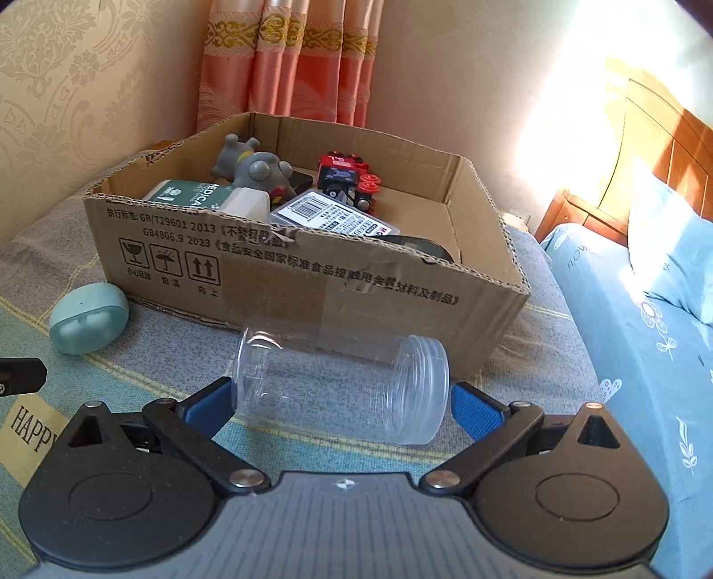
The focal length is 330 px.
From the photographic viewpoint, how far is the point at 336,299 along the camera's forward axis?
160mm

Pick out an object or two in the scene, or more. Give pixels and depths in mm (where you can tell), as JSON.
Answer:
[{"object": "cardboard box", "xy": [357, 285], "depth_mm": 154}, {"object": "clear plastic jar", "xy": [341, 385]}, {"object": "checked blanket", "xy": [187, 374], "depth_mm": 167}]

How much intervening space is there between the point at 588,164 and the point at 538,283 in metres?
0.76

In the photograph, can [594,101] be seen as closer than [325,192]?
No

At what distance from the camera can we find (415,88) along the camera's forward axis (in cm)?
84.0

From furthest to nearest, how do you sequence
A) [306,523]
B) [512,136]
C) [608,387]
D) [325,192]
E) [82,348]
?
1. [512,136]
2. [608,387]
3. [325,192]
4. [82,348]
5. [306,523]

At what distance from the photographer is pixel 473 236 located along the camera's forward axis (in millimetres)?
245

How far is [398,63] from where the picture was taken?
2.606 ft

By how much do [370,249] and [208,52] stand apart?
0.52 m

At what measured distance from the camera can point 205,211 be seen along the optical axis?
0.14 metres

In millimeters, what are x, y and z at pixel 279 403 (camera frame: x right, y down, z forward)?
(-26, 39, 126)

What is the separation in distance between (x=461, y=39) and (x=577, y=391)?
101.3 centimetres

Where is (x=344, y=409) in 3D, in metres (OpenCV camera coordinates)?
(0.000, 0.042, 0.128)

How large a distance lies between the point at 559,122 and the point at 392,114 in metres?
0.57

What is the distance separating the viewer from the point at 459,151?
0.95 m

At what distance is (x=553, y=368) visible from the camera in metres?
0.22

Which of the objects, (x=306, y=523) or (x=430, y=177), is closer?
(x=306, y=523)

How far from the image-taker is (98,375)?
150 mm
